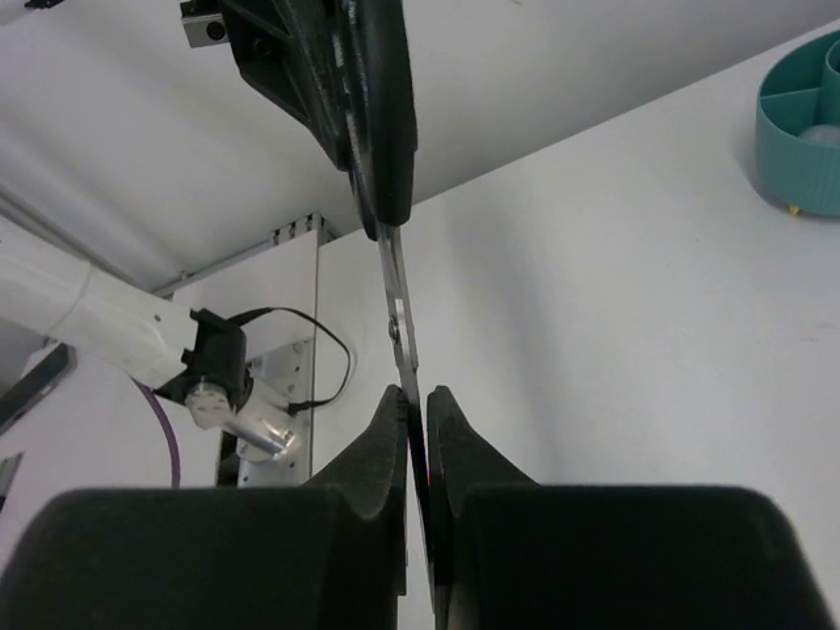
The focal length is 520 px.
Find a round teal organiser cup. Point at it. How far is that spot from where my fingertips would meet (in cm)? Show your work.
Where the fingertips would meet: pixel (419, 399), depth ≈ 14.9 cm
Round teal organiser cup: pixel (801, 91), depth ≈ 41.0 cm
Forward = object depth - fingertip depth = 41.0 - 14.9 = 26.1 cm
Right of the fingertips ≈ 30.3 cm
Down from the fingertips ≈ -20.6 cm
Total distance = √(forward² + right² + down²) = √(26.1² + 30.3² + (-20.6)²) = 45.0 cm
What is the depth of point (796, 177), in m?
0.419
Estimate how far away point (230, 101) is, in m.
0.654
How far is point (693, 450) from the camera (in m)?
0.394
